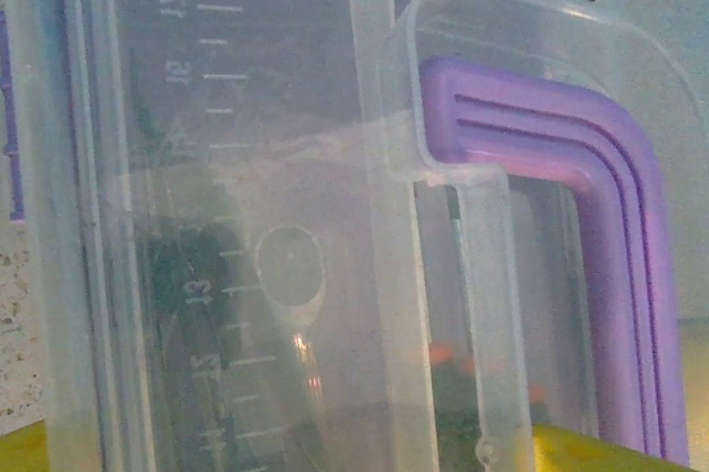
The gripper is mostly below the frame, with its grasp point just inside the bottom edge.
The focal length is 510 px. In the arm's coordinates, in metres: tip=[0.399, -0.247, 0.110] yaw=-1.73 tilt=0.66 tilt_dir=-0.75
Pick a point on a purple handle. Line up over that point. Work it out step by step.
Purple handle: at (636, 402)
Where the gripper would land: (196, 371)
Gap right in the image: about 0.072 m
Gap up in the image: about 0.005 m (measured parallel to the ground, though from here the point appears below the landing spot)
Image right, in the arm's axes = (cos(yaw), sin(yaw)) = (cos(-1.73), sin(-1.73)) = (-0.159, -0.987)
Image up, in the arm's axes = (-sin(yaw), cos(yaw)) = (0.987, -0.159)
Move = gap right * image right + gap up * image up = 0.072 * (-0.159, -0.987) + 0.005 * (0.987, -0.159) = (-0.007, -0.072) m
New position = tip + move = (0.399, -0.247) + (-0.007, -0.072) = (0.392, -0.319) m
Length of the move = sqrt((-0.007)^2 + (-0.072)^2) = 0.072 m
Lined up to begin with (within 0.02 m)? 0.072 >= 0.02, so no
